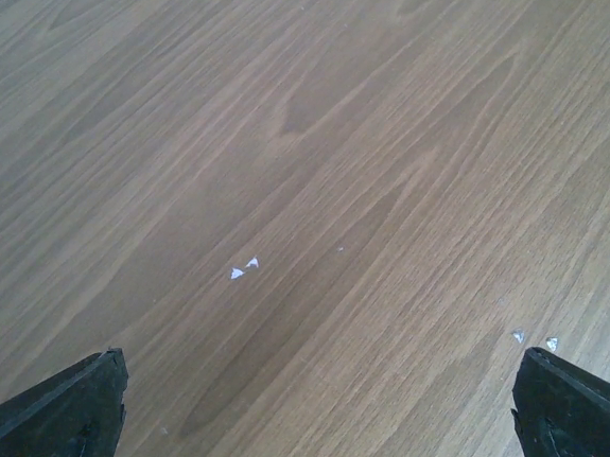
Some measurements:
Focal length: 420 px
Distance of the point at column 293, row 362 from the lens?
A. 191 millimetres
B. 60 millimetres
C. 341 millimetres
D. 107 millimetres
A
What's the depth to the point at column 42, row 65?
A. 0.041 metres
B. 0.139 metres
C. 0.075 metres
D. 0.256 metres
D
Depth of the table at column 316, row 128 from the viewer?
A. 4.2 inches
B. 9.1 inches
B
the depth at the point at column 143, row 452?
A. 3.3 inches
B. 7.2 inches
B
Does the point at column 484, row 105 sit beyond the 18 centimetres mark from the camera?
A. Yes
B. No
A
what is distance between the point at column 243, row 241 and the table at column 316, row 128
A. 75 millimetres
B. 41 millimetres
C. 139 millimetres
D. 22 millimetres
A
